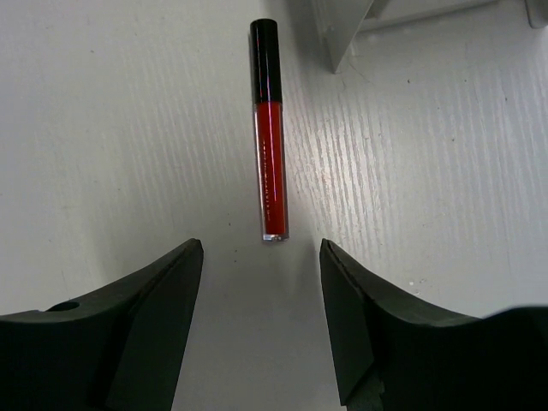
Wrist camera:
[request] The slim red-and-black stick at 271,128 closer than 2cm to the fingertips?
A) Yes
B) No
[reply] B)
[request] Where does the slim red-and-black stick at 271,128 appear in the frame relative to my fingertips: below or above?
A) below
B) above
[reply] B)
